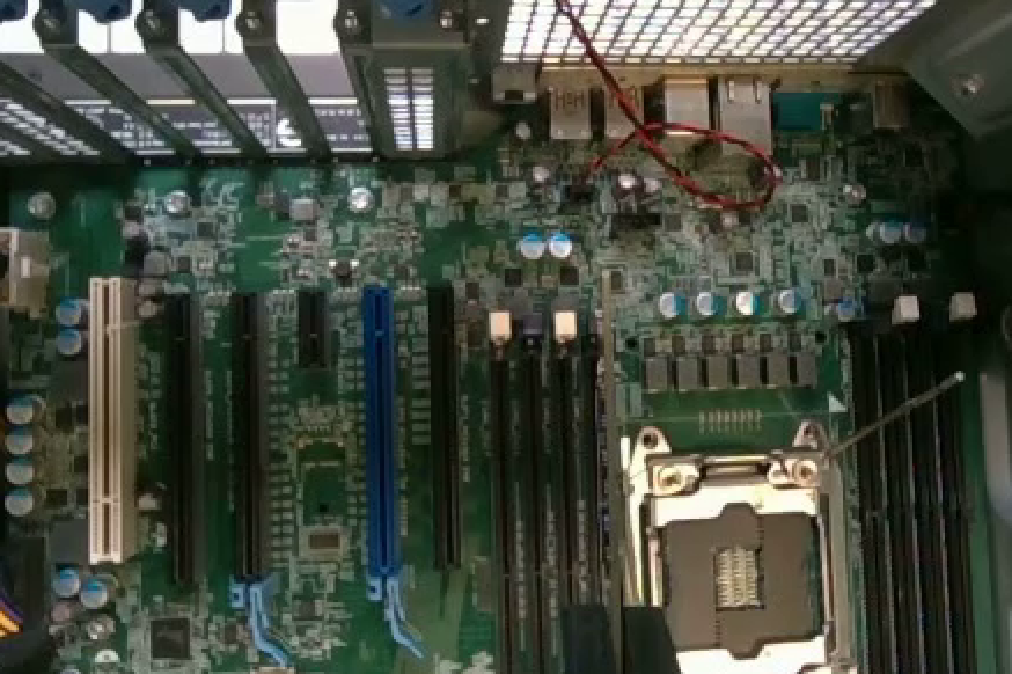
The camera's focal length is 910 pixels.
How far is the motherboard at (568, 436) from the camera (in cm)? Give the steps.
Real span ≈ 29.3 cm
Opposite edges: (7, 507), (912, 393)
Span in the image = √((912 − 7)² + (507 − 393)²) = 912 px
Depth = focal length × real span ÷ span in the image = 910 × 29.3 ÷ 912 = 29.2 cm
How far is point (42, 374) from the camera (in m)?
0.28
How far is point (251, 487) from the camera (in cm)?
27.9
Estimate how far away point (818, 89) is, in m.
0.30
